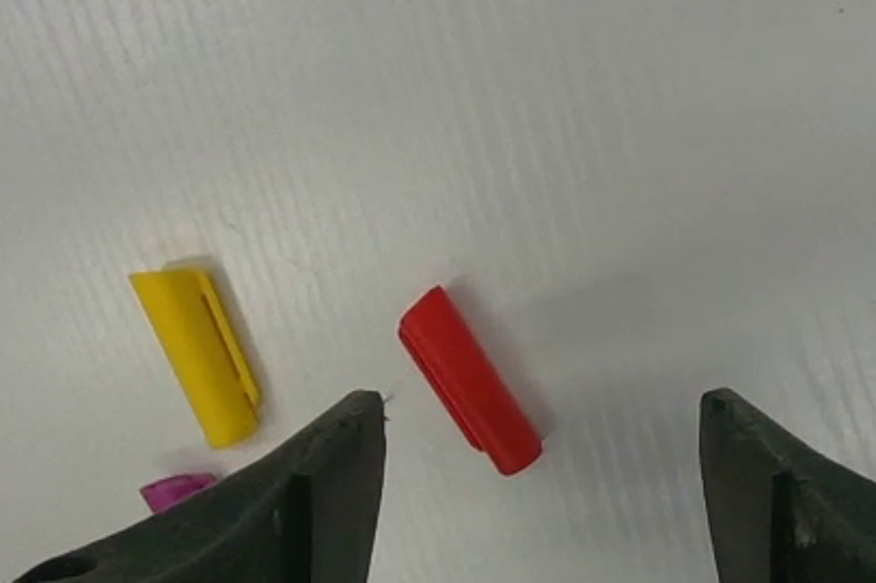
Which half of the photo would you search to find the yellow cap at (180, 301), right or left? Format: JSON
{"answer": "left"}
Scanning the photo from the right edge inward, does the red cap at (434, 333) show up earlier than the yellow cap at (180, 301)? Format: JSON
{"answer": "yes"}
